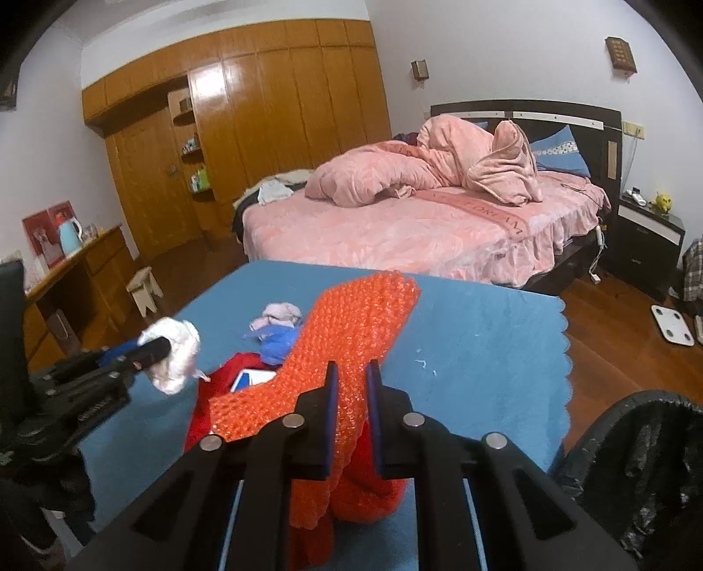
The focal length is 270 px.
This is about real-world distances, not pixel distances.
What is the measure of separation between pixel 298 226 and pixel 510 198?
74.3 centimetres

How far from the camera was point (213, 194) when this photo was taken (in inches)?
100.14

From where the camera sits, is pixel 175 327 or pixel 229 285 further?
pixel 229 285

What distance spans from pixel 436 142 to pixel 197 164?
2714mm

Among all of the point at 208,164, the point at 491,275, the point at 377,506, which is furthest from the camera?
the point at 208,164

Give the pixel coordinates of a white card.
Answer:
[253, 379]

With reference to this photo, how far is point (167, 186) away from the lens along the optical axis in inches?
101.28

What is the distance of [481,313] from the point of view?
0.30 metres

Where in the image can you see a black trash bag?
(637, 475)

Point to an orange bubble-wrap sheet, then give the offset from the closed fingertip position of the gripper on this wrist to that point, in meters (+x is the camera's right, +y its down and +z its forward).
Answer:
[352,321], offset (-0.001, -0.024, 0.024)

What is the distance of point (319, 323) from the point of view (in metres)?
0.17

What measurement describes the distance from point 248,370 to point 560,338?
34.6cm

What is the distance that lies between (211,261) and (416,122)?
2.71 meters

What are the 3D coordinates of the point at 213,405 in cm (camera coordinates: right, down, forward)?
(-8.4, 6.4, 14.0)

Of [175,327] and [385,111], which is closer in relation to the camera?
[175,327]

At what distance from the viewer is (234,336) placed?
1.136 ft

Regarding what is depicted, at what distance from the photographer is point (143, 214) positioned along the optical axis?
8.423ft

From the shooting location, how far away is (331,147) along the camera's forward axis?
287.9cm

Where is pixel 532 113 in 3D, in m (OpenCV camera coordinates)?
(1.365, -1.408, 1.326)

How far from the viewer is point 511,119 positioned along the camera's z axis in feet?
4.98
